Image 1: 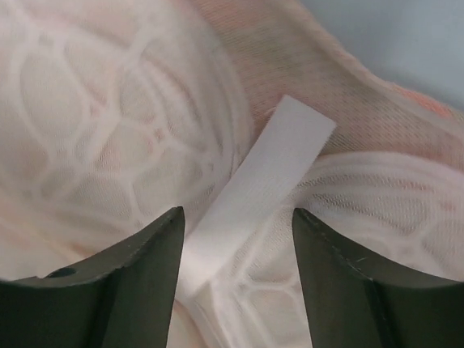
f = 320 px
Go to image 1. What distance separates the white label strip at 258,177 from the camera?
0.136 m.
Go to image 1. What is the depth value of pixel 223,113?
0.130 m.
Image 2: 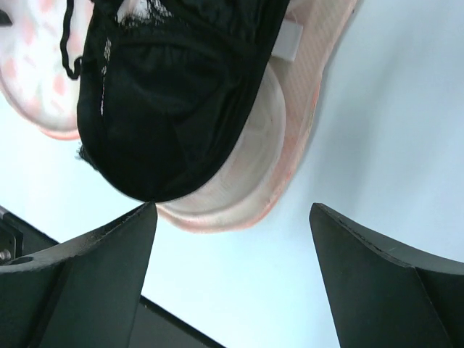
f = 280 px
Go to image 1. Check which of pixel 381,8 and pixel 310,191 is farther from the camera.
Pixel 310,191.
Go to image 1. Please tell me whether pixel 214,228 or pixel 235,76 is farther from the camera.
Pixel 214,228.
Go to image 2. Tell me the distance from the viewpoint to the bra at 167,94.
0.219 m.
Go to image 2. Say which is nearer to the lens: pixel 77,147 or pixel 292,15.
Pixel 292,15.
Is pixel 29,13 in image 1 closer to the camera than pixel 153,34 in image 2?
Yes.
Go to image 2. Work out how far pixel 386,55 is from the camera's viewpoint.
0.187 m.
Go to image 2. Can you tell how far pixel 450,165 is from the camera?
0.185 m.
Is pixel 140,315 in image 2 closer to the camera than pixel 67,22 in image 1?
No.
